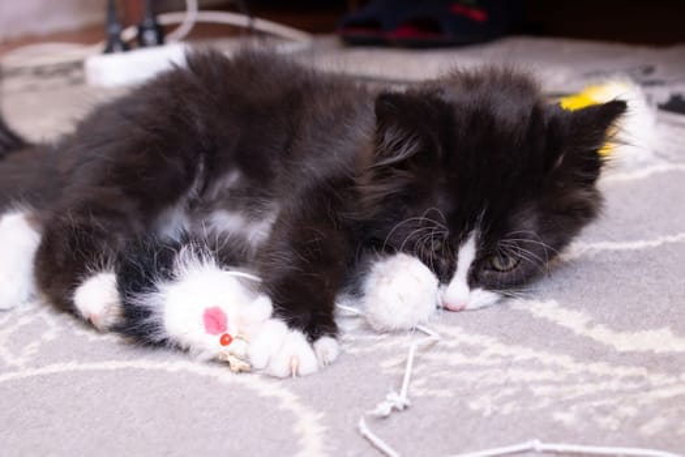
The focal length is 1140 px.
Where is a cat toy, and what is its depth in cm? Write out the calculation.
Location: (629, 126)
Endpoints: (593, 84), (650, 157)
Span in the image = sqrt((650 - 593)^2 + (157 - 84)^2) = 93 px
Actual span: about 4.9 cm
Depth = focal length * actual span / span in the image = 1140 * 4.9 / 93 = 60.1 cm
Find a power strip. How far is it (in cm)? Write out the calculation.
Location: (132, 65)
Endpoints: (86, 75), (184, 54)
Span in the image = sqrt((184 - 86)^2 + (75 - 54)^2) = 100 px
Actual span: about 7.3 cm
Depth = focal length * actual span / span in the image = 1140 * 7.3 / 100 = 83.2 cm
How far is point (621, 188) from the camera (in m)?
0.572
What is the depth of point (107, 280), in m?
0.462
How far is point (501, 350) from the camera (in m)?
0.424
